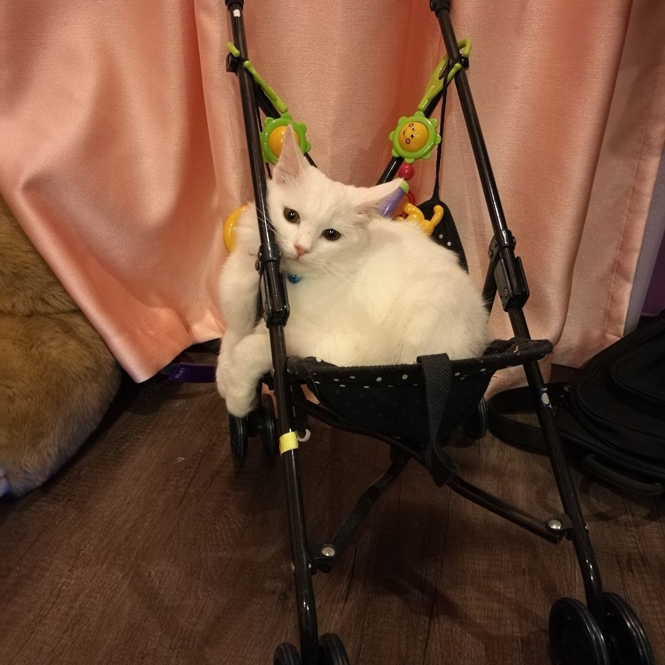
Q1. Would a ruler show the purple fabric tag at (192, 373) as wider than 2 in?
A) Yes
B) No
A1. B)

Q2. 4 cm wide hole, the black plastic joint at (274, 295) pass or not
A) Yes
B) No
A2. A)

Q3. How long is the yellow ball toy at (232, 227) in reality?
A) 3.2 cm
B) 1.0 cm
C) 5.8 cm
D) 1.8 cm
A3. C)

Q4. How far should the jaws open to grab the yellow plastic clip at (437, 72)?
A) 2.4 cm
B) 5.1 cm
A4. A)

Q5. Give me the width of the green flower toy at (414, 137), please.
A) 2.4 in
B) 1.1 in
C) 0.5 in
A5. A)

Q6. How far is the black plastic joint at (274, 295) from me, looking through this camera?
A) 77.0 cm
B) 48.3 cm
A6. A)

